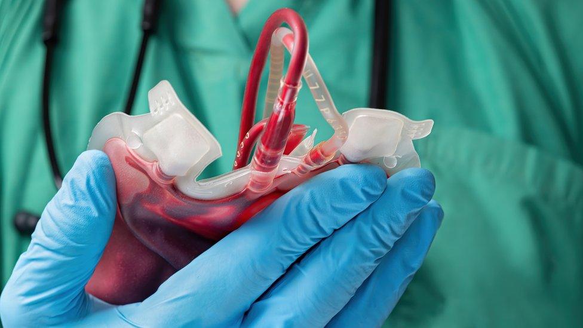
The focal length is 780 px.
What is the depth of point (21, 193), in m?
0.355
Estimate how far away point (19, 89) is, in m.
0.365
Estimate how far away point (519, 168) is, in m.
0.349
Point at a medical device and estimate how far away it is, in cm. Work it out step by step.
Location: (234, 195)
Edges: (86, 288), (430, 120)
Size in the image = √((430 − 86)² + (288 − 120)²) = 383 px
Actual size ≈ 13.1 cm
Distance from the camera = focal length × actual size / size in the image = 780 × 13.1 / 383 = 26.7 cm
